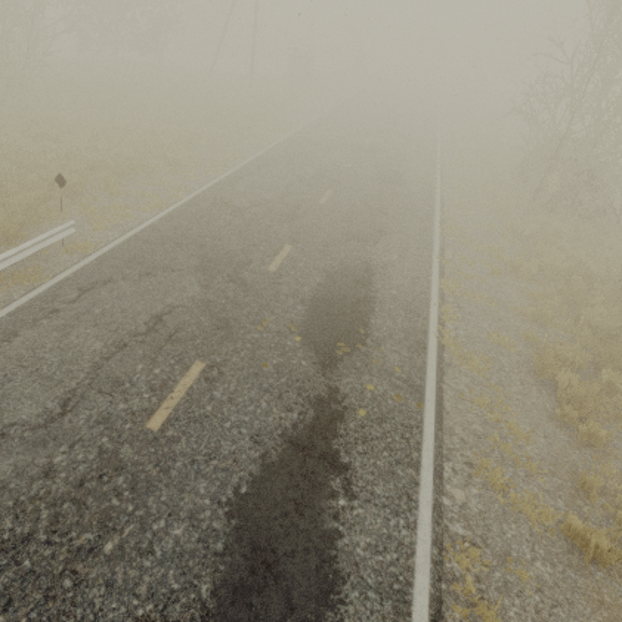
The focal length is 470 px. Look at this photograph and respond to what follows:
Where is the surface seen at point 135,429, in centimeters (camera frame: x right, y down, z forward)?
(-237, 155, 633)

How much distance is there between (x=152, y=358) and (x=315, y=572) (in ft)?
12.5

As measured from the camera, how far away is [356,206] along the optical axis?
15335 mm

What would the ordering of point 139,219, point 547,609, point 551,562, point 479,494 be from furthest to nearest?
point 139,219 → point 479,494 → point 551,562 → point 547,609

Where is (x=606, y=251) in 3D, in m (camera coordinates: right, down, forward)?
(9.27, -2.03, 16.29)

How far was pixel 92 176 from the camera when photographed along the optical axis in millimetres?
13473

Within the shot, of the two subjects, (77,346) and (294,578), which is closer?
(294,578)

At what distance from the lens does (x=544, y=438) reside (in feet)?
28.0

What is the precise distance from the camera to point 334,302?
33.3 feet

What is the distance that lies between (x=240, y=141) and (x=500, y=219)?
11.3m

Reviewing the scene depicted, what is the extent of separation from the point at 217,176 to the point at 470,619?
44.8ft

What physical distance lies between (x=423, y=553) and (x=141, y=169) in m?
13.5

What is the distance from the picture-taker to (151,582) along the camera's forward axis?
4943 millimetres

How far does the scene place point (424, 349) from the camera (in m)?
9.59

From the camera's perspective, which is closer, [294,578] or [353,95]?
[294,578]

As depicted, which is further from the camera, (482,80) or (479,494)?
(482,80)

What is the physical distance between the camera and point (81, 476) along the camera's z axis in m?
5.60

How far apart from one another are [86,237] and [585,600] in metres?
10.8

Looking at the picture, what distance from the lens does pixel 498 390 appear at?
30.2ft

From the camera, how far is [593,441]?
342 inches

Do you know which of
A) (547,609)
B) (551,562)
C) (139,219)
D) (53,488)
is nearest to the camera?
(53,488)
